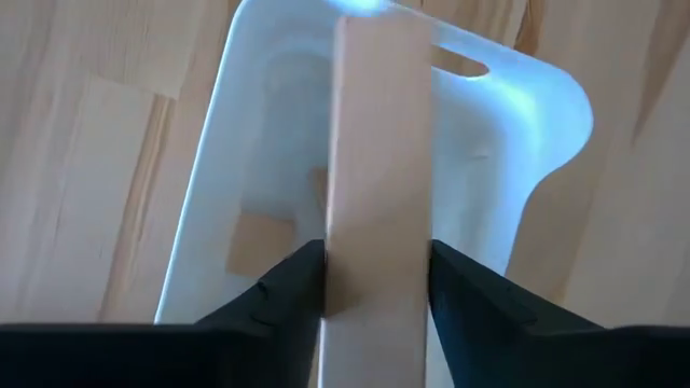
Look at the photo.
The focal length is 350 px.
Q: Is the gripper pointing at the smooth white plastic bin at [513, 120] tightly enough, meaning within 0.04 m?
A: No
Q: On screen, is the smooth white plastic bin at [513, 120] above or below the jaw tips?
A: In the camera image, the smooth white plastic bin at [513, 120] is above the jaw tips.
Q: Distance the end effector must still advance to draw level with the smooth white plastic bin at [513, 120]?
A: Still 0.077 m.
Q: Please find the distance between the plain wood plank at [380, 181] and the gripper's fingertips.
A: It measures 0.027 m.
